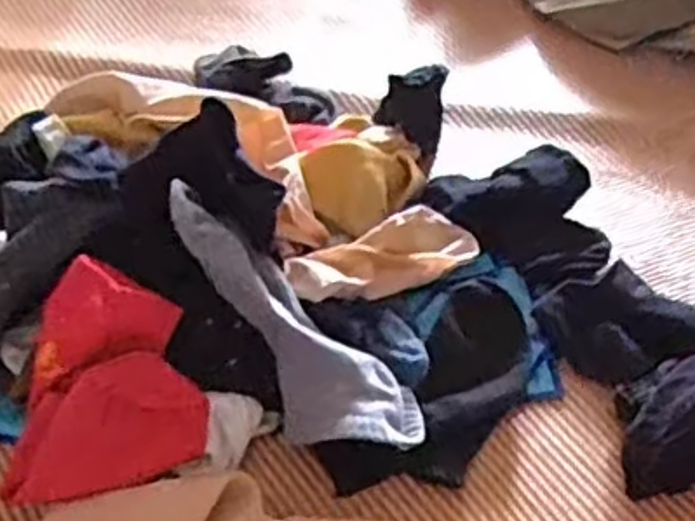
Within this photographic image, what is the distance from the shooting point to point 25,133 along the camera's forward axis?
2.174ft

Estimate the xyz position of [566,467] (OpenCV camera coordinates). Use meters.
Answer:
(0.124, 0.117, 0.539)

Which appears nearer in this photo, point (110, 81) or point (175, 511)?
point (175, 511)

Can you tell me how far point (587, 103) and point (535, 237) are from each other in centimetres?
18.6

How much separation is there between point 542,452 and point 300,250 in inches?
7.54

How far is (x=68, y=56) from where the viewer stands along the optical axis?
2.598ft

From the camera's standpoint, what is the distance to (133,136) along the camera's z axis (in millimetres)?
606

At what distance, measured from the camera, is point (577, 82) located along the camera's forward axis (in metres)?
0.786

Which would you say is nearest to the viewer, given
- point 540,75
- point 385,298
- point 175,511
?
point 175,511

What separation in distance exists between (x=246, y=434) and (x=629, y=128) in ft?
1.280

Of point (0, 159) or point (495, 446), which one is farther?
point (0, 159)

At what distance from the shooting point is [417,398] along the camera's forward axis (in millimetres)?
557

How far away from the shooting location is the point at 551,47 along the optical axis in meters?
0.804

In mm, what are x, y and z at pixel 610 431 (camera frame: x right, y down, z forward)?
(152, 99, 549)

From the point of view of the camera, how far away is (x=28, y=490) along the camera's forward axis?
51.4 centimetres

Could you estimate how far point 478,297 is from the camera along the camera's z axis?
586mm

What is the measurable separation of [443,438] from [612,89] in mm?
370

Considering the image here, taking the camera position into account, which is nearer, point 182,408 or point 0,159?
point 182,408

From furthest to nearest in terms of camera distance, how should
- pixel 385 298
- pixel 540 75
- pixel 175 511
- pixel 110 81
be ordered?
pixel 540 75
pixel 110 81
pixel 385 298
pixel 175 511

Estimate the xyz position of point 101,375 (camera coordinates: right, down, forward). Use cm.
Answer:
(-12.8, 6.1, 53.2)

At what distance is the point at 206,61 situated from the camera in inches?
30.47

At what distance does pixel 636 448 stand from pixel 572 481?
46 mm

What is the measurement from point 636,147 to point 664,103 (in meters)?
0.053
